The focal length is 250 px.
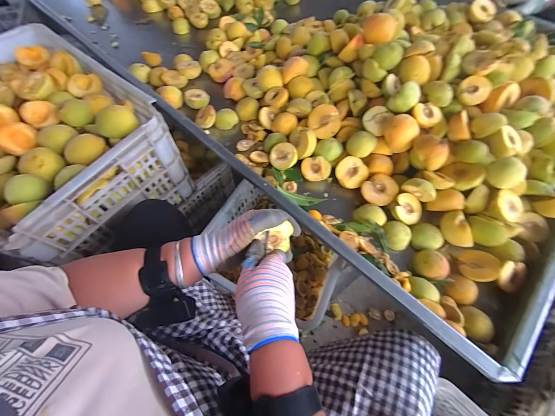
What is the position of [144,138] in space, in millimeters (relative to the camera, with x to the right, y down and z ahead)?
(-248, -130, 474)

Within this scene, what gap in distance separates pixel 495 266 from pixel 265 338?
17.29 inches

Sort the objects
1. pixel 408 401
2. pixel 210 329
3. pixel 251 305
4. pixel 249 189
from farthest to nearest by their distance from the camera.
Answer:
pixel 249 189
pixel 210 329
pixel 408 401
pixel 251 305

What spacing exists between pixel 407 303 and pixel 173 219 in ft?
1.638

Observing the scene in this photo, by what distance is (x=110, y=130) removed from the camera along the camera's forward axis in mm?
492

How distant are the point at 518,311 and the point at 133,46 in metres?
1.233

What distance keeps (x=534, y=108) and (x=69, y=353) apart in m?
0.778

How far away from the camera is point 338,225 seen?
1.704ft

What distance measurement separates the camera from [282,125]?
0.633 metres

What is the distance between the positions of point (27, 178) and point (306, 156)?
1.672 ft

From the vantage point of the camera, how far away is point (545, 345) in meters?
0.609

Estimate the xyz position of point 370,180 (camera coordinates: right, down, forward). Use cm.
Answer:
(20.1, -5.9, 54.9)

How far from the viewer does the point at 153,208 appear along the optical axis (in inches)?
21.43

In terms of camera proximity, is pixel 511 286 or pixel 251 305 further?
pixel 511 286

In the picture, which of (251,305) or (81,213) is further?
(81,213)

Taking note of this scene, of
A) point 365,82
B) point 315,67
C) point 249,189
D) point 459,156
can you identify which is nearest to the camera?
point 459,156

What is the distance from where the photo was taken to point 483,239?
48.0 centimetres

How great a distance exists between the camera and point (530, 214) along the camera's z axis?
1.655ft

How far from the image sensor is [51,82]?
1.741 ft

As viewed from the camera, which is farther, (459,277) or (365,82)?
(365,82)

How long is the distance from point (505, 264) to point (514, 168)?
0.173 meters

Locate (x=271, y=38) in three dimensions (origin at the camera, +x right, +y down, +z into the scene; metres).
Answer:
(-0.019, -0.561, 0.839)

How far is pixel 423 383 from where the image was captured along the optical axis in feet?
1.212
